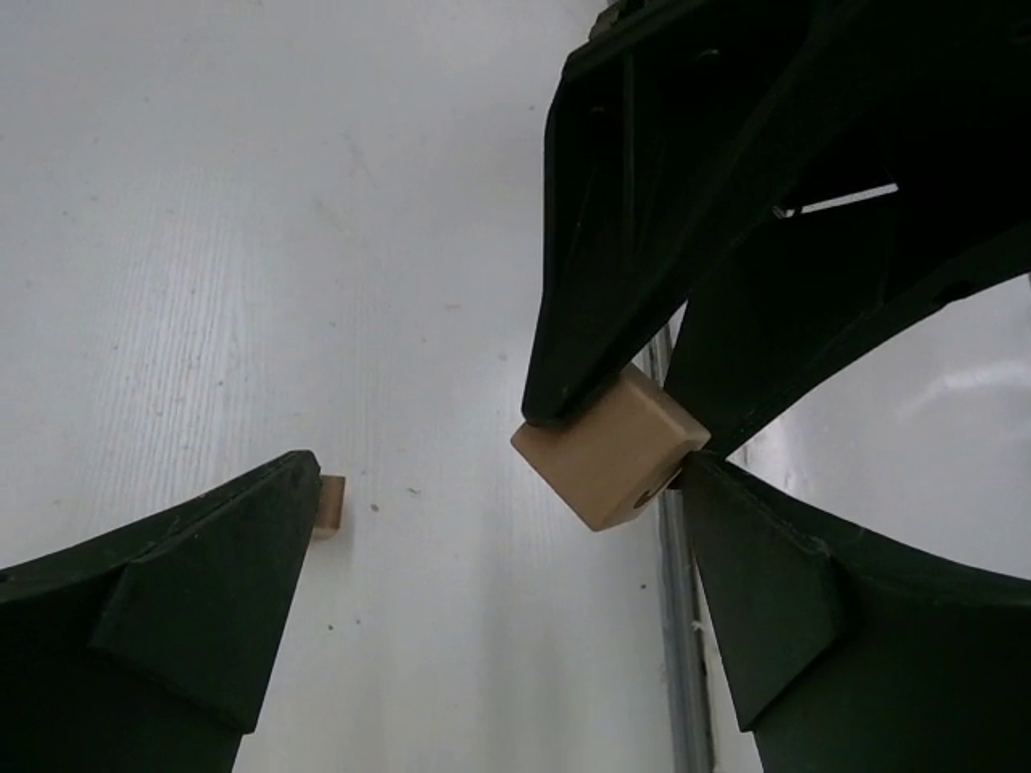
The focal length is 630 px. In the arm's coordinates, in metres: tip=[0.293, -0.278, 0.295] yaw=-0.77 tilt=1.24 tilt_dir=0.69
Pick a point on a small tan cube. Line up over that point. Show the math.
Small tan cube: at (606, 462)
Spot straight below the gripper: (495, 464)
Offset right in the picture ≈ 0.018 m
Offset up in the picture ≈ -0.004 m
Picture right, in the arm's axes = (cos(yaw), sin(yaw)) = (cos(-0.77), sin(-0.77)) = (0.718, -0.696)
Picture up, in the arm's axes = (-sin(yaw), cos(yaw)) = (0.696, 0.718)
Move = offset right × picture right + offset up × picture up = 0.018 × (0.718, -0.696) + (-0.004) × (0.696, 0.718) = (0.010, -0.015) m
Goal = tip + move = (0.293, -0.278) + (0.010, -0.015) = (0.303, -0.293) m
Distance to move = √(0.010² + (-0.015)²) = 0.018 m
Lined up to begin with (within 0.02 m)? 0.018 < 0.02, so yes
